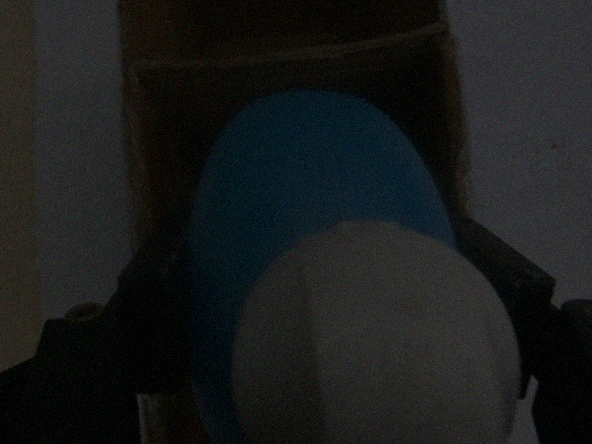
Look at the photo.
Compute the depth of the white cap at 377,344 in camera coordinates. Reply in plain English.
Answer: Maybe 5.3cm.
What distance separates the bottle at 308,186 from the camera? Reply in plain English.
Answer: That's 7.8cm.
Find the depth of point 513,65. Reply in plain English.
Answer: 29.7cm, roughly.
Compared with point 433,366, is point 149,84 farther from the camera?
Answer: yes
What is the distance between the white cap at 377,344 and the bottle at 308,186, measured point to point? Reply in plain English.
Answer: I get 3.5cm.
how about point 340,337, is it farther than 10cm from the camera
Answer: no
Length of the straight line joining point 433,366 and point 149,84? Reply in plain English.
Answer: Approximately 11.4cm.
